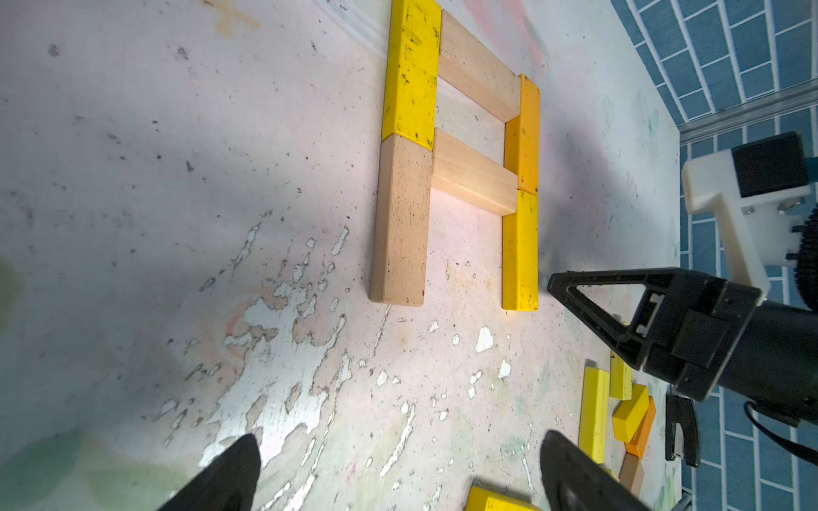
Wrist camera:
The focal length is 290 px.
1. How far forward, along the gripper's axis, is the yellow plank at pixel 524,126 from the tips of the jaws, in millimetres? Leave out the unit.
200
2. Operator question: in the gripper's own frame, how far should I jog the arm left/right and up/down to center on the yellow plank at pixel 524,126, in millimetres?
103 to the right, 83 up
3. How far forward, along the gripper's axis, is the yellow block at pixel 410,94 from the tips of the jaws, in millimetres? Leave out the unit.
131
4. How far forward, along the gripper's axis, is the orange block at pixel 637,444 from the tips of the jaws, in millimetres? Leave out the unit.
175
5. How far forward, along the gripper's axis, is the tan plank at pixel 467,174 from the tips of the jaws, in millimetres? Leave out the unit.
138
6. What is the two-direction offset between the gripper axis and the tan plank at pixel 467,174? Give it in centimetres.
4.5 to the right, 5.6 up
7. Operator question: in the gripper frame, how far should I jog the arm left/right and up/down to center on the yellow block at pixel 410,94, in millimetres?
6 to the right, 100 up
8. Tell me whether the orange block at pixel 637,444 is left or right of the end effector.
right
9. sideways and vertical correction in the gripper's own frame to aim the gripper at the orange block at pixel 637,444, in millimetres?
310 to the right, 264 down
